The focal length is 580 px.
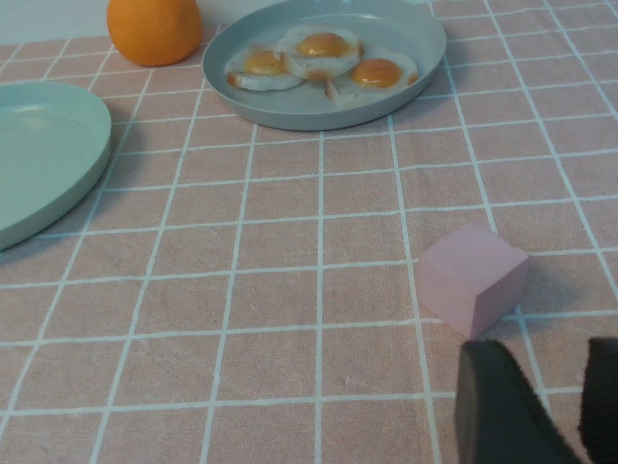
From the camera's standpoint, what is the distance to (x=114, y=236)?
355 mm

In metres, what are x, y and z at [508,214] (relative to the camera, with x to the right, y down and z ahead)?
(0.113, -0.010, 0.330)

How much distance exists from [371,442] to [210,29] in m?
0.43

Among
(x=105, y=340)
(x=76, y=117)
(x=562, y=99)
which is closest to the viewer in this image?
(x=105, y=340)

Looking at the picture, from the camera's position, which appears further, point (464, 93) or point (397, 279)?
point (464, 93)

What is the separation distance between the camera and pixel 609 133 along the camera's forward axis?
373 mm

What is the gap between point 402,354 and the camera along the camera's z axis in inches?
10.70

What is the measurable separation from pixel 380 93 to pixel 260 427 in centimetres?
26.4

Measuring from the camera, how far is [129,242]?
1.147 feet

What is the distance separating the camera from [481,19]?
1.649ft

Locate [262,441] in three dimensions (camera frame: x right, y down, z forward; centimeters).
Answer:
(-2.0, 8.9, 24.8)

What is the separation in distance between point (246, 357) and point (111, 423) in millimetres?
66

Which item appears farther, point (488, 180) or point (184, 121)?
point (184, 121)

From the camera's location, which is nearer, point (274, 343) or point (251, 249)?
point (274, 343)

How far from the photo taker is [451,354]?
0.879 ft

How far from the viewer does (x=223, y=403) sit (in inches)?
10.36

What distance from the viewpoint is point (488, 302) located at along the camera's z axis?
25.6cm

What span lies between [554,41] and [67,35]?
17.40 inches

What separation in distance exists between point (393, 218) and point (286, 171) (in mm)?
84

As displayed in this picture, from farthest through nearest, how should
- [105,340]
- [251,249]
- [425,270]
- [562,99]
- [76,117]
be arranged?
[76,117]
[562,99]
[251,249]
[105,340]
[425,270]

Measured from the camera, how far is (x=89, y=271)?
334 millimetres

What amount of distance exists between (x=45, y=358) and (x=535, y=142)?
0.31 m

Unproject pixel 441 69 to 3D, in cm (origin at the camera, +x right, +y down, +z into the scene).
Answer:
(10.2, -12.5, 45.3)
